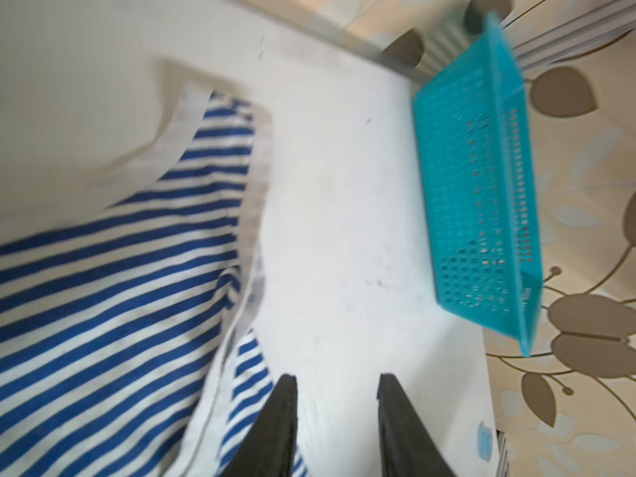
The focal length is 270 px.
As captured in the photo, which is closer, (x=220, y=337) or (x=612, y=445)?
(x=220, y=337)

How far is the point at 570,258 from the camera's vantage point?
0.441m

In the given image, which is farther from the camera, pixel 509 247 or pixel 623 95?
pixel 623 95

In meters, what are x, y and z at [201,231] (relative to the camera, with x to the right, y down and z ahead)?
(-0.062, -0.004, 0.149)

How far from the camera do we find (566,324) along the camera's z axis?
46.4cm

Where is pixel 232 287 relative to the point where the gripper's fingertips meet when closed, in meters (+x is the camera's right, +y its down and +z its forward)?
(-0.057, -0.023, 0.064)

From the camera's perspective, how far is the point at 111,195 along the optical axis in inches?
4.89

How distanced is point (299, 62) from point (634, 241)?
0.558m

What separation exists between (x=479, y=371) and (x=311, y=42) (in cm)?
55.7

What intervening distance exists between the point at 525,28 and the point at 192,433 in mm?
537

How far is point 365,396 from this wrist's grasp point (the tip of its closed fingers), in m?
0.169

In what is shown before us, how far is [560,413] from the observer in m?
0.502

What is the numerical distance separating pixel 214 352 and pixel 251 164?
0.106 metres

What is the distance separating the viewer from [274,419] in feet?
0.241

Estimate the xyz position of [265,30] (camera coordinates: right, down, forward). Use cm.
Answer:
(-3.5, -13.5, 18.7)

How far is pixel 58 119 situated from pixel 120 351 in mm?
93

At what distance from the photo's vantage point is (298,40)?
0.681ft

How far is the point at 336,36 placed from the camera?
9.81 inches

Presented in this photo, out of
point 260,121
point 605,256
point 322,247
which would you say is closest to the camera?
point 260,121

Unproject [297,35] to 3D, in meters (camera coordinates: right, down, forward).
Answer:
(-0.015, -0.147, 0.207)

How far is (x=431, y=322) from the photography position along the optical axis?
13.65 inches

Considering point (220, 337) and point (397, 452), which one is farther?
point (220, 337)

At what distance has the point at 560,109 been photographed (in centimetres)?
40.9

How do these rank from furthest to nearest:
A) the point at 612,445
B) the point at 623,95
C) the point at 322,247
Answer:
the point at 612,445
the point at 623,95
the point at 322,247

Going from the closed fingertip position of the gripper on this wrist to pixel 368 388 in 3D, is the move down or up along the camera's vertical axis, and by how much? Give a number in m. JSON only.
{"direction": "down", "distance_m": 0.079}

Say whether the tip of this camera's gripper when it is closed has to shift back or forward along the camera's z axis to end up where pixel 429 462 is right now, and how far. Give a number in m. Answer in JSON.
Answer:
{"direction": "back", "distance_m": 0.038}

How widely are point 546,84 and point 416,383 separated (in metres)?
0.493
